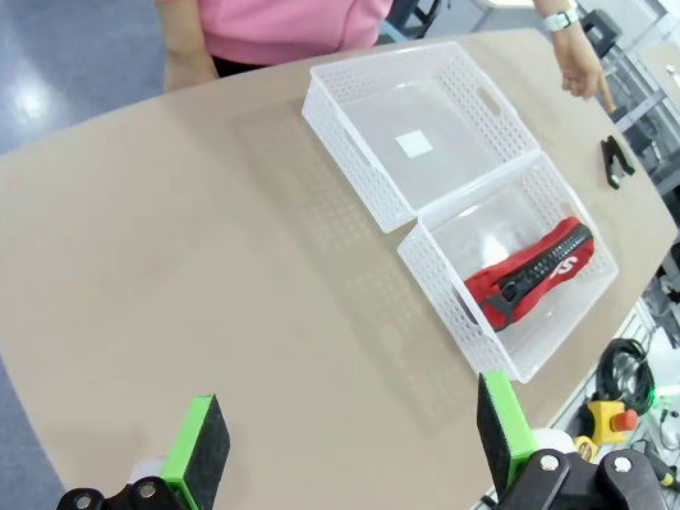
How much farther the surface at x=178, y=217 is than the surface at x=86, y=412 from the camera: one hundred eight millimetres.
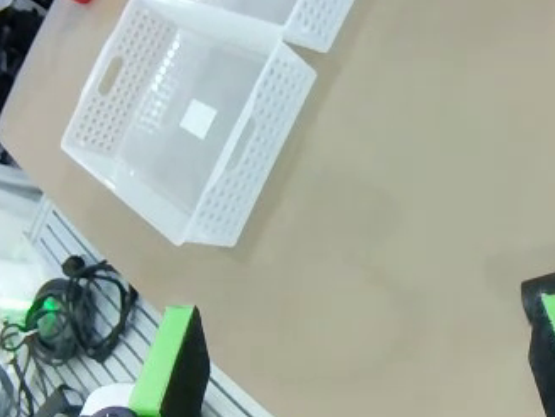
How much farther the surface at x=168, y=175 is than the surface at x=493, y=38 from the camera: two hundred twenty-four millimetres.
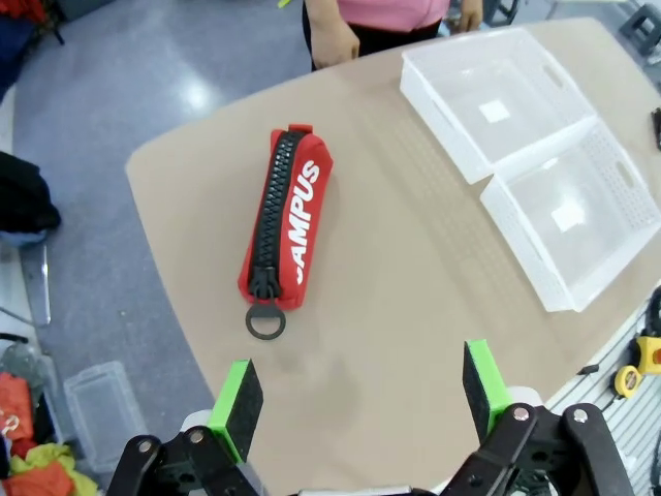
How much farther the surface at x=354, y=130 is than the surface at x=302, y=339 from the camera: eighty-seven millimetres.
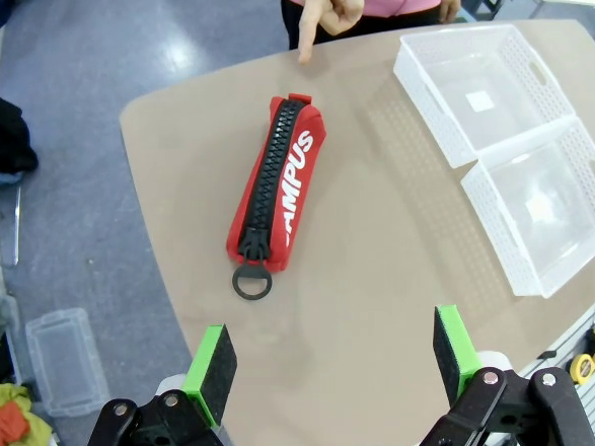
How much farther the surface at x=201, y=25 is than the surface at x=403, y=332 from the camera: one thousand two hundred forty-four millimetres.
